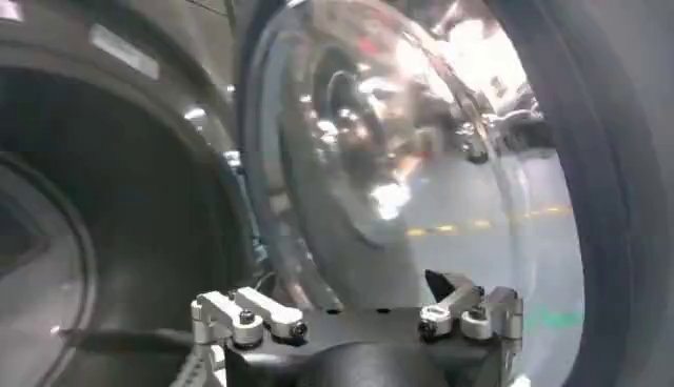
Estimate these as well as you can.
the spot at [220, 23] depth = 53 centimeters.
